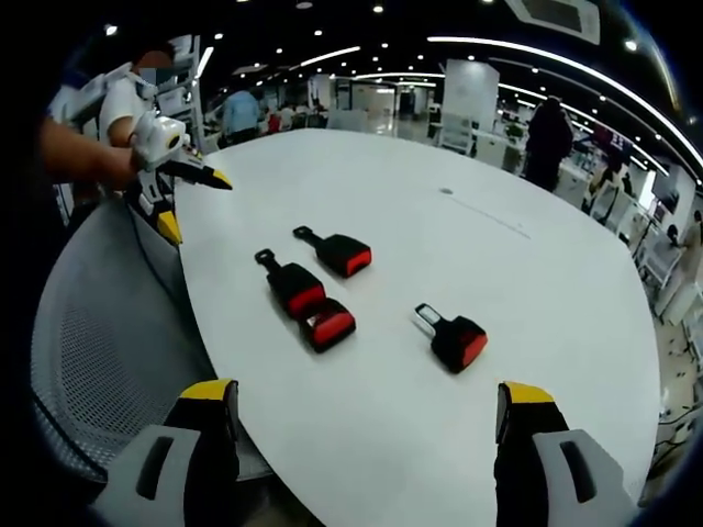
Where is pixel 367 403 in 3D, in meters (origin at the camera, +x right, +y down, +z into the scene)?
(0.008, 0.122, 0.194)

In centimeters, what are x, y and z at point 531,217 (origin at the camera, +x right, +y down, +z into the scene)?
(45.9, -14.7, 48.7)

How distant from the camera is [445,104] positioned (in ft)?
13.025

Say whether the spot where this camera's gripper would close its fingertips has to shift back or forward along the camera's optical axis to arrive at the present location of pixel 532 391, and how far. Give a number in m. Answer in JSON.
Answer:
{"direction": "back", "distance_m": 0.050}

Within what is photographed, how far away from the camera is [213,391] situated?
80mm

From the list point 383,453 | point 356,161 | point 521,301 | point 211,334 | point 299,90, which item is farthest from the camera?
point 299,90

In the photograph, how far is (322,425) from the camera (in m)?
0.176

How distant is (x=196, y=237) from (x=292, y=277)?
31.0 centimetres

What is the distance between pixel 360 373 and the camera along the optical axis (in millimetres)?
217

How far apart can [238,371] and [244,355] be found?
21 mm

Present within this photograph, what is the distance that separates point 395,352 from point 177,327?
29.8 cm

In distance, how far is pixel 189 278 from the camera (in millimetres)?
315

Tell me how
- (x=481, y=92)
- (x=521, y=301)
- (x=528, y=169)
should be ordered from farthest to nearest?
(x=481, y=92) → (x=528, y=169) → (x=521, y=301)

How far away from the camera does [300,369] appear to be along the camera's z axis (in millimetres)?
219

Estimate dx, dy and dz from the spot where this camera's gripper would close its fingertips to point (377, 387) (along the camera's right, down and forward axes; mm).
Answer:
(14, 48, 81)

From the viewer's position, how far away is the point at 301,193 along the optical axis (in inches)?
21.02

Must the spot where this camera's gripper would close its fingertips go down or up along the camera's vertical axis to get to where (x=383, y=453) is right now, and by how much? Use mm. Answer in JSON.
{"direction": "down", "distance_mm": 95}

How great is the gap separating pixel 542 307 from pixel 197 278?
1.787 ft

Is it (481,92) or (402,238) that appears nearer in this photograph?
(402,238)

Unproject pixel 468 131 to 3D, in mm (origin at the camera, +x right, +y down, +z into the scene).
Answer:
(1796, -2327, 3006)

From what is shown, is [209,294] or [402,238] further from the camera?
[402,238]

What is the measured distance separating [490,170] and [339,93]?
5.556m

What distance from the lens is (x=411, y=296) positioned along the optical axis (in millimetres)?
293

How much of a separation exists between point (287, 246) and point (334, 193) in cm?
22.2

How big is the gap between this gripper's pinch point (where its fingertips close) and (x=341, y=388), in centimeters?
9.6

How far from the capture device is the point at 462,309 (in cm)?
27.6
